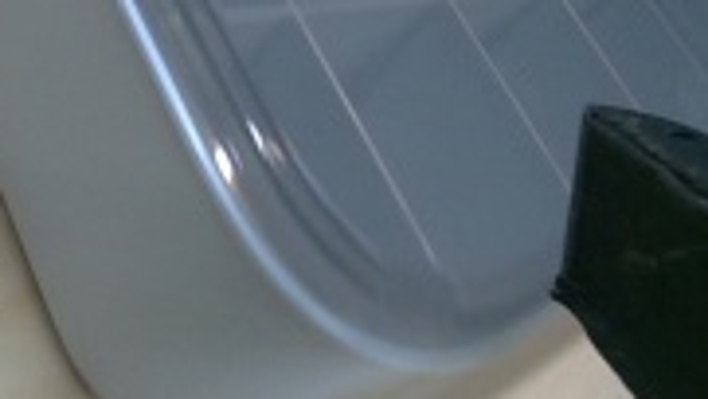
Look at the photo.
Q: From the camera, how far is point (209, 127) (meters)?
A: It's 0.125 meters away.
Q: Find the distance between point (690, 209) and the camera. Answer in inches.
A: 3.3 inches, roughly.
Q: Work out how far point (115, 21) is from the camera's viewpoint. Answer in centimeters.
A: I'd estimate 13.2 centimeters.
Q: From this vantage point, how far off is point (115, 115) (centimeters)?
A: Its depth is about 13.8 centimeters.
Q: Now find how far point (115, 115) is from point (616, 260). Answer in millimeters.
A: Around 81 millimeters.
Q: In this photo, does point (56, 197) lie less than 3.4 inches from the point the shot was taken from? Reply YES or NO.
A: NO.
